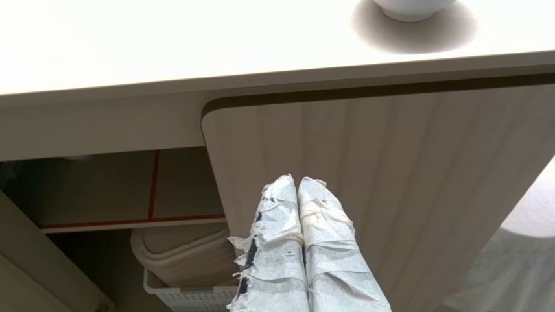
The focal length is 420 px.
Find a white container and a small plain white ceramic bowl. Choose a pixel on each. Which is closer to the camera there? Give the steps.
White container: pixel (190, 261), depth ≈ 92.7 cm
Small plain white ceramic bowl: pixel (408, 0), depth ≈ 37.0 cm
Comparison: 37.0 < 92.7
Closer: small plain white ceramic bowl
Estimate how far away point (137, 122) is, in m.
0.444
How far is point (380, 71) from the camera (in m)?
0.388
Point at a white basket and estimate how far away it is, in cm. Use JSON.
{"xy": [196, 300], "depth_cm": 103.0}
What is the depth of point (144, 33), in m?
0.430
